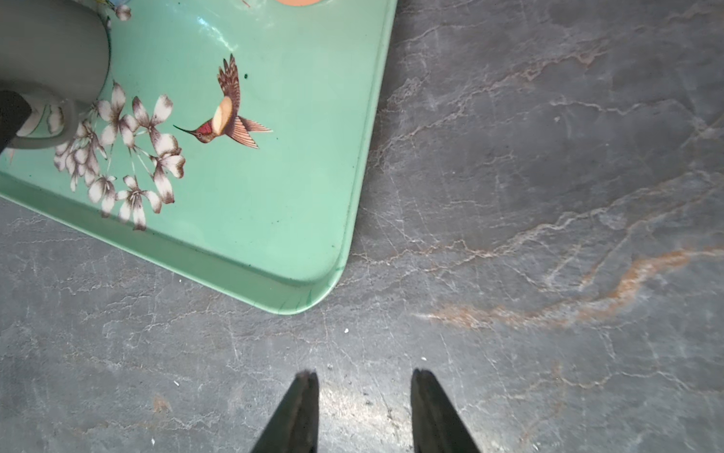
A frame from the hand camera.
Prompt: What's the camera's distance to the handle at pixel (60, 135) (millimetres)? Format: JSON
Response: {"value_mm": 272}

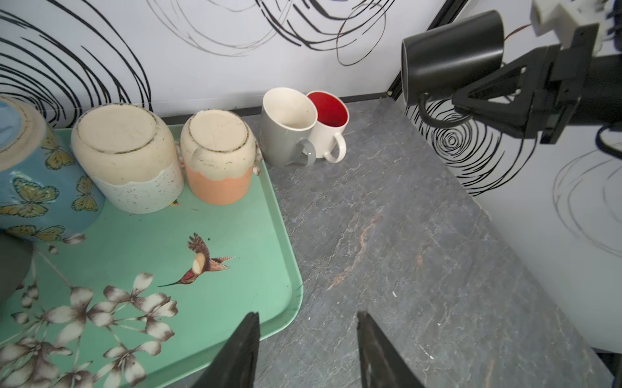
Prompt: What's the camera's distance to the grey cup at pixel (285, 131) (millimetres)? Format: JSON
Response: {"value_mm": 295}

